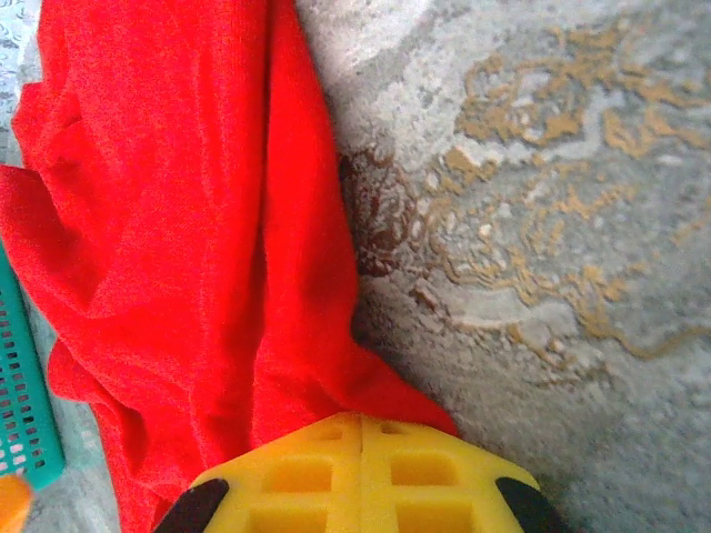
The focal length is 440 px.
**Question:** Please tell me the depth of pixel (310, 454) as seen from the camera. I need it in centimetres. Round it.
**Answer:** About 7 centimetres

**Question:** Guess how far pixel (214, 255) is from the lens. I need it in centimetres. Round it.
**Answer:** About 10 centimetres

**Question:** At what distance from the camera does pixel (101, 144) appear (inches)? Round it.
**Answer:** About 6 inches

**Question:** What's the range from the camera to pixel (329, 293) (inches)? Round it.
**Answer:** About 3 inches

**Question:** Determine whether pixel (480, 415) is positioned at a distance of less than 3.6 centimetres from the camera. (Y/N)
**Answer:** N

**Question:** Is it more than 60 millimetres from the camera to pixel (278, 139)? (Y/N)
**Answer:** Y

